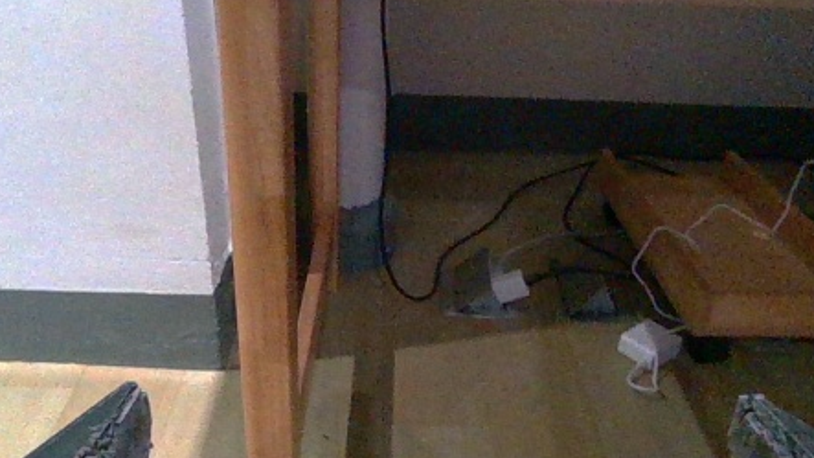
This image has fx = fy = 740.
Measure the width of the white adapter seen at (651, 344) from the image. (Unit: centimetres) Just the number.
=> 6.3
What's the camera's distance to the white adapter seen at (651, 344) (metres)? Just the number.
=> 0.918
